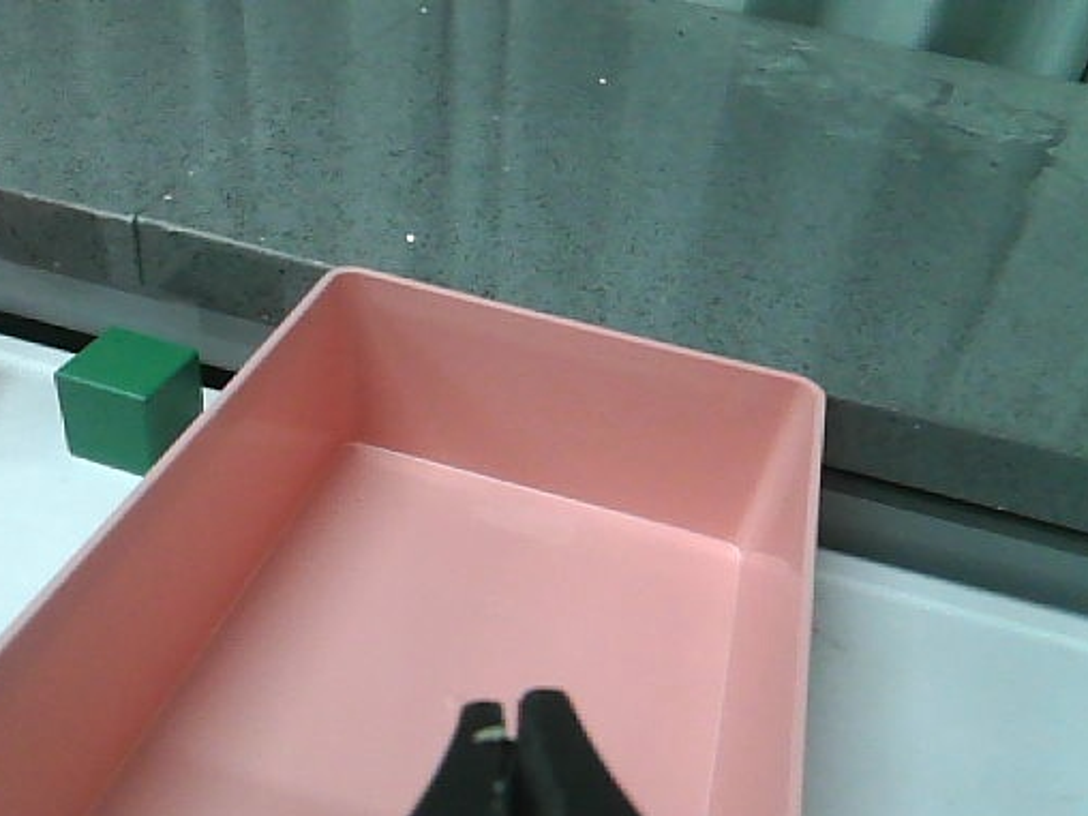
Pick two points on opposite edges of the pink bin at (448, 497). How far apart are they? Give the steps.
Actual span ≈ 25.3 cm
Opposite edges: (7, 633), (805, 678)
Span in the image = sqrt((805 - 7)^2 + (678 - 633)^2) = 799 px
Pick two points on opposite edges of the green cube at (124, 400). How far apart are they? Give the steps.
Actual span ≈ 6.7 cm
Opposite edges: (108, 463), (143, 335)
Span in the image = sqrt((143 - 108)^2 + (463 - 335)^2) = 133 px
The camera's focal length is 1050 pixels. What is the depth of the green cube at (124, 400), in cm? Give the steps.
Depth = focal length * actual span / span in the image = 1050 * 6.7 / 133 = 52.9 cm
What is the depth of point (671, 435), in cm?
51.0
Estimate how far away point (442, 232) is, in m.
0.569
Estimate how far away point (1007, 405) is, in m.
0.507
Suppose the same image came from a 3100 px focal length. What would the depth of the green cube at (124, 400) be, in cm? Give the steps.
Depth = focal length * actual span / span in the image = 3100 * 6.7 / 133 = 156.2 cm
